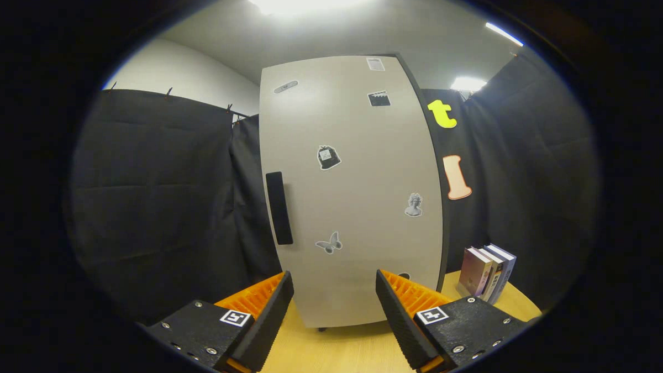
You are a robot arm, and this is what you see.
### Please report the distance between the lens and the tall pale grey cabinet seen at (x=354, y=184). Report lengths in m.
0.32 metres.

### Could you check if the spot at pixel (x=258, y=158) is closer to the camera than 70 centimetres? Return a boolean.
False

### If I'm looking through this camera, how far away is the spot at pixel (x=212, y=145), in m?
0.99 metres.

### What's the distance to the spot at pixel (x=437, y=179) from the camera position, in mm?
314 millimetres.

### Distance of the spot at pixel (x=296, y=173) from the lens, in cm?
33 centimetres.

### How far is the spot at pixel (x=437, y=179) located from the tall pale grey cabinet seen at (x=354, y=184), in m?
0.17 metres.

